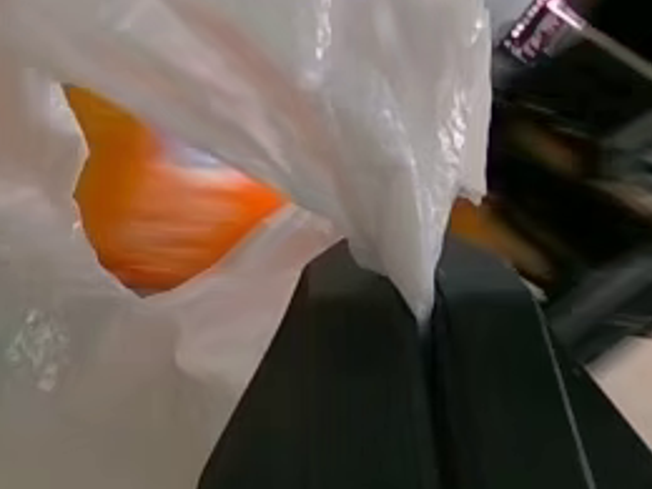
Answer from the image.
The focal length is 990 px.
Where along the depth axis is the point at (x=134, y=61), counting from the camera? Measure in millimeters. 88 mm
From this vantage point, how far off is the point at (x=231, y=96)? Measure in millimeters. 87 mm
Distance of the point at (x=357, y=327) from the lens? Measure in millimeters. 74 mm
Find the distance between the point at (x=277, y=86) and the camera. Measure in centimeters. 8.4 cm
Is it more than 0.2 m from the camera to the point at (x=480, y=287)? nope
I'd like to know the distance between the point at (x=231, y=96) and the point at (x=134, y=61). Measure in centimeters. 1.0 cm
